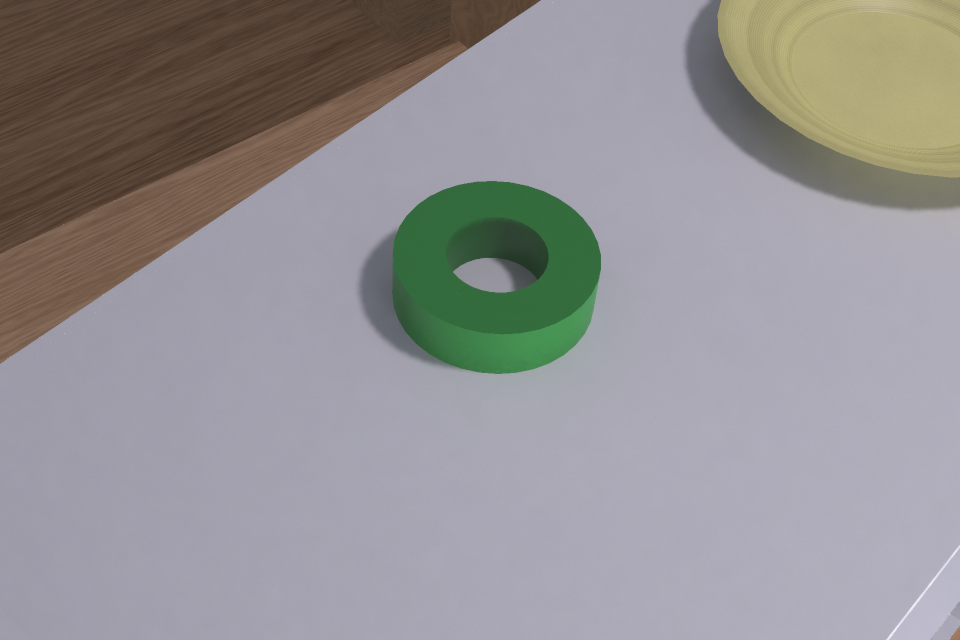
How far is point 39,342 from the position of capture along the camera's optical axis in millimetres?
428

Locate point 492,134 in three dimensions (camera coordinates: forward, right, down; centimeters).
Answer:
(50.0, 0.4, -6.6)

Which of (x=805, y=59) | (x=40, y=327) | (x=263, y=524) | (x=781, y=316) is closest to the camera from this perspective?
(x=263, y=524)

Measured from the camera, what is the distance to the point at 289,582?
0.38m

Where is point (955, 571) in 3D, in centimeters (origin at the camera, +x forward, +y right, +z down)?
(64.3, 21.8, 11.5)

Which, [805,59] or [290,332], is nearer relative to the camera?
[290,332]

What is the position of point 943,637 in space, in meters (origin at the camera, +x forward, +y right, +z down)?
(0.861, 0.284, 0.195)

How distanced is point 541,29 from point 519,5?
600mm

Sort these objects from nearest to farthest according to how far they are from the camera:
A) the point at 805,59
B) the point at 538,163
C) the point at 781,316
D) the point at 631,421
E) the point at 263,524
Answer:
the point at 263,524 < the point at 631,421 < the point at 781,316 < the point at 538,163 < the point at 805,59

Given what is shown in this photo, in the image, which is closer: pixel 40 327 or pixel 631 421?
pixel 631 421

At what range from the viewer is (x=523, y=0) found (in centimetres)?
111.6

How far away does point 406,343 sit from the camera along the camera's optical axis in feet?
1.43

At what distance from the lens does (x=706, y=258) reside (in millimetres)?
467

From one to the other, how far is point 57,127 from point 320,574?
85.31 inches

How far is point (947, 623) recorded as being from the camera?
0.87m

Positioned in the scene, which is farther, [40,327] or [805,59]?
[40,327]

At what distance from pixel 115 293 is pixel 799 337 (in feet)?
0.71

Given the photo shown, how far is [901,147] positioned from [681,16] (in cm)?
10.4

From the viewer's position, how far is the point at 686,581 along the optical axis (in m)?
0.39

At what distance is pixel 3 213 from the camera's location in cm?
226.4

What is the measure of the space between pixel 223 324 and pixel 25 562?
0.316 feet

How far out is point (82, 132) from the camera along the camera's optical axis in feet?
7.86

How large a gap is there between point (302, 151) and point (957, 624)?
0.60m
